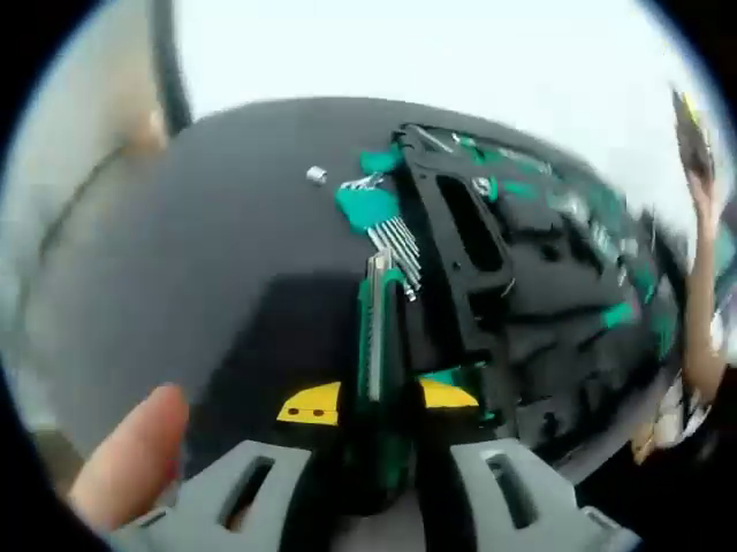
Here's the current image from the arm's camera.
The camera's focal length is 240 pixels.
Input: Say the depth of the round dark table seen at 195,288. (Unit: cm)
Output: about 14.4 cm
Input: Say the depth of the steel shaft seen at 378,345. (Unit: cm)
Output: about 11.5 cm
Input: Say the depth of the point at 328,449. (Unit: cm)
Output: about 6.1 cm
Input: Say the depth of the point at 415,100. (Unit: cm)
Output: about 45.5 cm
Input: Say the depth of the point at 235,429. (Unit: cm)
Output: about 10.4 cm
